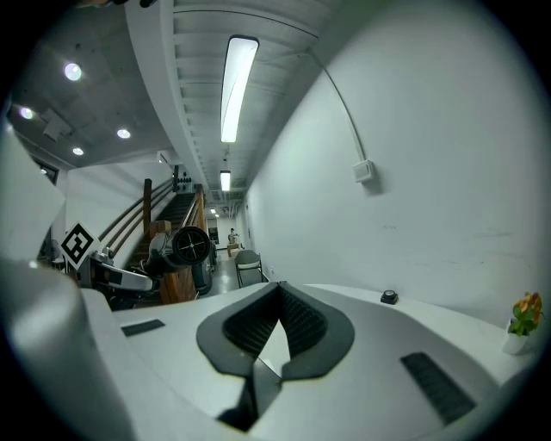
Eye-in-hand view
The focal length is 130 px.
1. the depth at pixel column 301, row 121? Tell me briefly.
Pixel column 301, row 121 appears at a camera distance of 37.7 in.
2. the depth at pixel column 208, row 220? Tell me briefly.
Pixel column 208, row 220 appears at a camera distance of 190.5 in.
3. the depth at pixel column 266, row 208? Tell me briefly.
Pixel column 266, row 208 appears at a camera distance of 82.3 in.
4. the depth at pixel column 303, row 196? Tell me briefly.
Pixel column 303, row 196 appears at a camera distance of 42.7 in.
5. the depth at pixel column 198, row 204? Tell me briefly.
Pixel column 198, row 204 appears at a camera distance of 107.2 in.
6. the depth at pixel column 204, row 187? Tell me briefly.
Pixel column 204, row 187 appears at a camera distance of 125.2 in.
